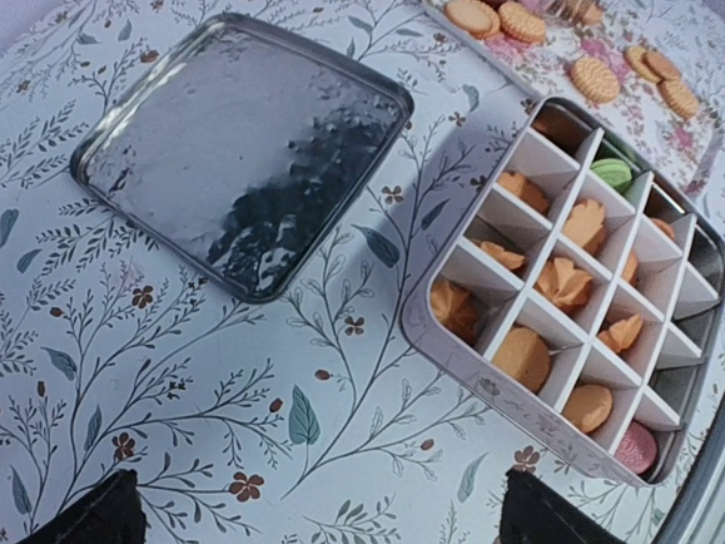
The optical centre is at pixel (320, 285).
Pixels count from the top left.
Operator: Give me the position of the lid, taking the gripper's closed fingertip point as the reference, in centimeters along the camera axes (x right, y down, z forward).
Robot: (-4.9, -14.7, 17.5)
